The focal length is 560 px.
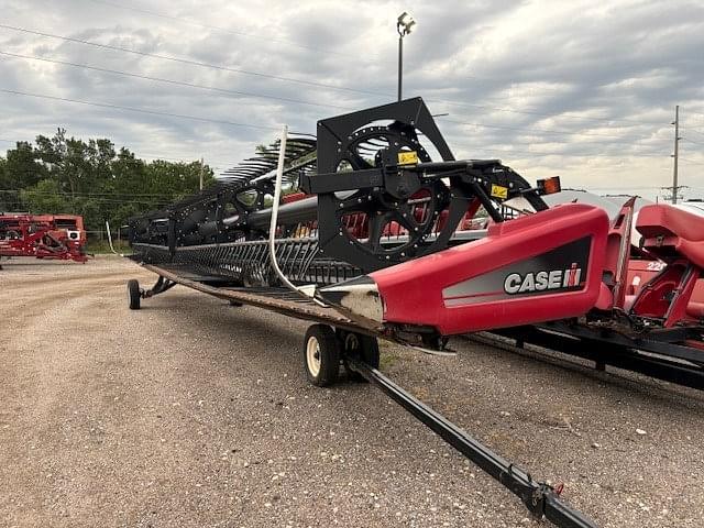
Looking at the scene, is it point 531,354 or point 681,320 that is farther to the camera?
point 531,354

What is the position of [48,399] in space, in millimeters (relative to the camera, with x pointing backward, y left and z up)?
(-4352, 2335, -1047)

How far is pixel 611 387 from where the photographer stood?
4.73 meters

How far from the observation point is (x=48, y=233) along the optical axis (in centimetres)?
2322

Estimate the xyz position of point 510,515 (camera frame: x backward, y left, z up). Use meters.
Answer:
(-2.60, -0.73, -1.16)

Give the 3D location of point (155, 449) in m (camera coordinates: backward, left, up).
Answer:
(-3.38, 1.17, -1.11)

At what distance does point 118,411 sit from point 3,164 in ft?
277

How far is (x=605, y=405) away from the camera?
4266mm

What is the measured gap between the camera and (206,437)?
11.7ft

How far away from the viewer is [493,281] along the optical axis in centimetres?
297

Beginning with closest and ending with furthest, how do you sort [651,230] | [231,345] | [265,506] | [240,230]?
[265,506] → [651,230] → [231,345] → [240,230]

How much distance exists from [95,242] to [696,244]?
4878 cm

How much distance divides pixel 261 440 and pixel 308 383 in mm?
1228

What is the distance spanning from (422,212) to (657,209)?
1870mm

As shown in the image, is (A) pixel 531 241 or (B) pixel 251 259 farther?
(B) pixel 251 259

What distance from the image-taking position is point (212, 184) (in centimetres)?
877

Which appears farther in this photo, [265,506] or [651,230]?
[651,230]

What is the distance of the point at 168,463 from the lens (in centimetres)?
318

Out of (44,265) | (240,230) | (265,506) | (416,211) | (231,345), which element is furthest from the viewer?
(44,265)

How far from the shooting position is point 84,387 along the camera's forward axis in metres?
4.68

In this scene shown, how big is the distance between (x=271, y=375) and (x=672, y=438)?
3.14m

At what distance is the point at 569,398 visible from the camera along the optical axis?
175 inches

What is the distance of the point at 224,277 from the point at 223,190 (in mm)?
1492
